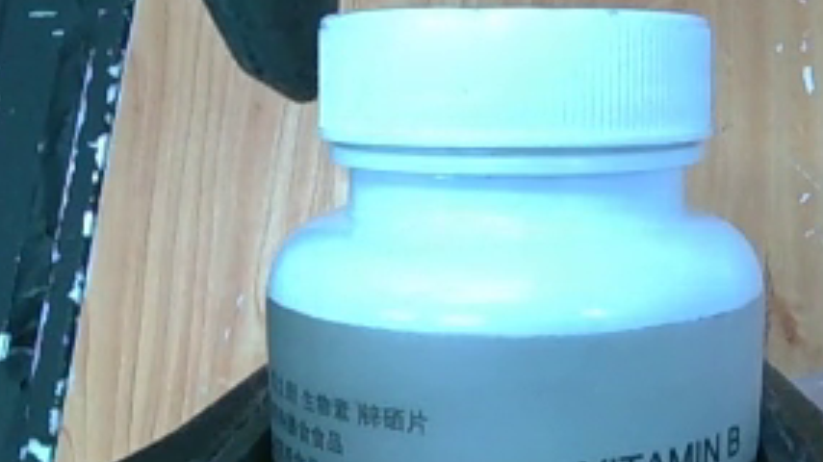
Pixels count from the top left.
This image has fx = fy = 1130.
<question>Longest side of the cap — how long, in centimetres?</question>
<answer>3.6 cm</answer>
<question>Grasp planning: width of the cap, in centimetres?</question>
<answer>1.2 cm</answer>
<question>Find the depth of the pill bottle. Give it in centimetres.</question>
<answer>9.2 cm</answer>
